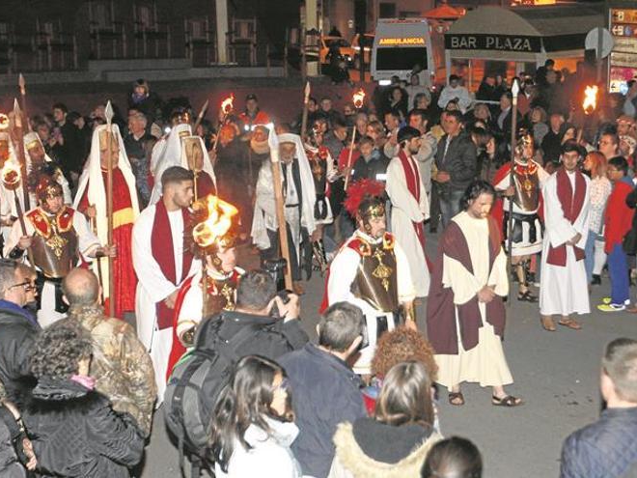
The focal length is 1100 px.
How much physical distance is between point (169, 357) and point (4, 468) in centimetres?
349

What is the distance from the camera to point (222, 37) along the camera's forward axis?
29.3m

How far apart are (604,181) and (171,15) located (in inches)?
759

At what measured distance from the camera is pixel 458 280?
8.77 m

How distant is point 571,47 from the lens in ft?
90.7

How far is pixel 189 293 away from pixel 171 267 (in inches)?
49.3

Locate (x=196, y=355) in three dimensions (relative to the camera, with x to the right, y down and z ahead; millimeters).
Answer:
(-673, 644, 6045)

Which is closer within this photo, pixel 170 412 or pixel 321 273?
pixel 170 412

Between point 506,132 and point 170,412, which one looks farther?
point 506,132

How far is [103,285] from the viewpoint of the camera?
10928 millimetres

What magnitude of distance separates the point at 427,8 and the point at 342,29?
325 cm

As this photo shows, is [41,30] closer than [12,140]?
No

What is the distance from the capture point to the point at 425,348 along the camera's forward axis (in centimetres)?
584

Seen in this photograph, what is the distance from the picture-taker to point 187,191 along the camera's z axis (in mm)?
9026

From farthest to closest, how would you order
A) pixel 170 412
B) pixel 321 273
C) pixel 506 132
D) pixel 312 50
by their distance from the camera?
pixel 312 50 > pixel 506 132 > pixel 321 273 > pixel 170 412

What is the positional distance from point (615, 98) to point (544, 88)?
176 centimetres

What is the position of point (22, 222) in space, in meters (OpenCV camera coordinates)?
(-2.65, -0.15, 9.84)

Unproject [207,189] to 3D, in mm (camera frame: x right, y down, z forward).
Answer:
(-1135, -501, 11167)

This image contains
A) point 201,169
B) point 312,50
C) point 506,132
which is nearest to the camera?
point 201,169

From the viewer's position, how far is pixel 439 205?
15355mm

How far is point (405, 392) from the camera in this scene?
16.3ft

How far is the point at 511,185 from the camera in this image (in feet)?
38.4

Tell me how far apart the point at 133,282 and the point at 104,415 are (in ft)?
17.3
